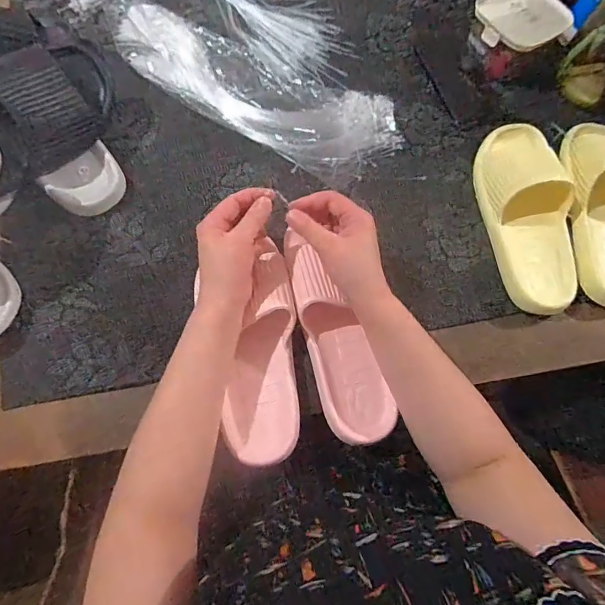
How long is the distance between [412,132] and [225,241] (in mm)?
331

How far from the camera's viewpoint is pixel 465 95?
677mm

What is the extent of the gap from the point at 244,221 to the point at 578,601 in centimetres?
38.5

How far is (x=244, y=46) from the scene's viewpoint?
2.105 ft

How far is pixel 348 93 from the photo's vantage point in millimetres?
606

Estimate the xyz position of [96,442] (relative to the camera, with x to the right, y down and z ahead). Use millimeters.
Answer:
(-227, 155, 489)

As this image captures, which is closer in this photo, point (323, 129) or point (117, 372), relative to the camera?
point (117, 372)

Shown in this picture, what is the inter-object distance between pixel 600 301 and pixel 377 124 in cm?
35.1

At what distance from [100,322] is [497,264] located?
0.475 metres

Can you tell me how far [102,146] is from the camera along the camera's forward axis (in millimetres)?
568

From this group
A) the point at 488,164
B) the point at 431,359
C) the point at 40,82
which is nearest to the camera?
the point at 431,359

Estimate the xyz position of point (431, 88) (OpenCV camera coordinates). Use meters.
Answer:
(0.185, -0.306, 0.635)

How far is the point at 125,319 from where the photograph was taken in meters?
0.516

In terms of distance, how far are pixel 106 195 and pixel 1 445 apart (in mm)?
303

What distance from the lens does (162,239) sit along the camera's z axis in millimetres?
553

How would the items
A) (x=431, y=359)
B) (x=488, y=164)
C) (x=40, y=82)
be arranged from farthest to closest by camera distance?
1. (x=488, y=164)
2. (x=40, y=82)
3. (x=431, y=359)

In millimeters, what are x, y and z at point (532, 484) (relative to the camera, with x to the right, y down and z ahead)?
(208, 165, 402)

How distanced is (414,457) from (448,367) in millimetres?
123

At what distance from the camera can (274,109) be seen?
60.9cm

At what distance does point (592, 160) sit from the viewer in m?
0.567

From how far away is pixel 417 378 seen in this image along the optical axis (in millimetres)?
448

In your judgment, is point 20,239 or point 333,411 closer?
point 333,411
